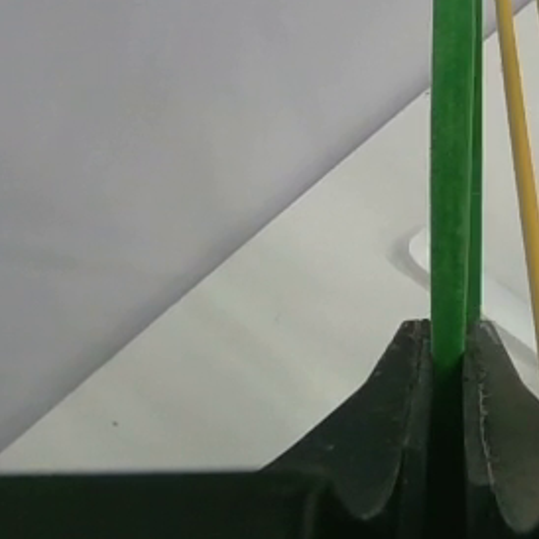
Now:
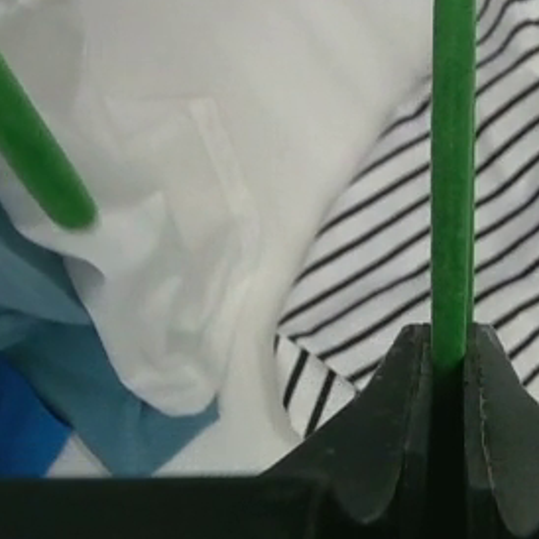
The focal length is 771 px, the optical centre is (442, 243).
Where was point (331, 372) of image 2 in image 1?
out of view
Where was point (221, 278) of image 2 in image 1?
out of view
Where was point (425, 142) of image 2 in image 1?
out of view
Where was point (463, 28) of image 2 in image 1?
moved
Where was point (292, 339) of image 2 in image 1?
out of view
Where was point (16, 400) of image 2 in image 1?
out of view
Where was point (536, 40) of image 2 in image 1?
out of view
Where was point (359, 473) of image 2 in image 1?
on the gripper
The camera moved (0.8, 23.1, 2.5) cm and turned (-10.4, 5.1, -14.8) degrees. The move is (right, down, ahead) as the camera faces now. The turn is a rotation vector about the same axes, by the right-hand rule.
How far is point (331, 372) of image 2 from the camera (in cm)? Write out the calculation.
Match in image 1: out of view, so can't triangulate
Estimated depth ≈ 43.4 cm
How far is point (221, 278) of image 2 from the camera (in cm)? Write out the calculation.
Match in image 1: out of view, so can't triangulate
Estimated depth ≈ 43.2 cm
